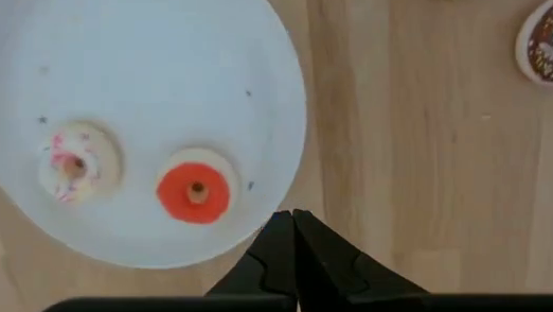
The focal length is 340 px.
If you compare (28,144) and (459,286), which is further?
(459,286)

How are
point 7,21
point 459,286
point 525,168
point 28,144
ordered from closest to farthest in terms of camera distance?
point 7,21
point 28,144
point 525,168
point 459,286

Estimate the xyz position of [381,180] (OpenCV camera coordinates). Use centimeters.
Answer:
(6.9, 1.6, 23.0)

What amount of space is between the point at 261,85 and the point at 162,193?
0.284ft

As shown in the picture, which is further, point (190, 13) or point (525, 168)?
point (525, 168)

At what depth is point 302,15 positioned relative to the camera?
0.20 m

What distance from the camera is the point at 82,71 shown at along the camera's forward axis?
0.20 metres

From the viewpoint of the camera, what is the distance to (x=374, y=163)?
0.23 meters

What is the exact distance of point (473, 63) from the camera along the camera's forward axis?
0.21 m

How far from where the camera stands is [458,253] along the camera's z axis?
0.804 feet

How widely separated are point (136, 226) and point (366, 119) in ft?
0.54

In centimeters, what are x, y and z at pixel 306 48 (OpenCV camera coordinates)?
(1.8, -6.4, 20.7)

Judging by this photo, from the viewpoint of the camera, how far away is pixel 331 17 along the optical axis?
203 millimetres

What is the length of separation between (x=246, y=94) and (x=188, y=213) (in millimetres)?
80

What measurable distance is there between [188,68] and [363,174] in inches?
5.13

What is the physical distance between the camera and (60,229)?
0.21 meters

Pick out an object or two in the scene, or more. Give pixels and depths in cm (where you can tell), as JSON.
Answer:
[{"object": "small whitish sprinkled ring donut", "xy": [74, 163]}, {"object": "small red ring donut", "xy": [196, 187]}, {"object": "round white plate", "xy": [10, 61], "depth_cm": 19.2}]

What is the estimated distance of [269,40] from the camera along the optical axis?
189 millimetres
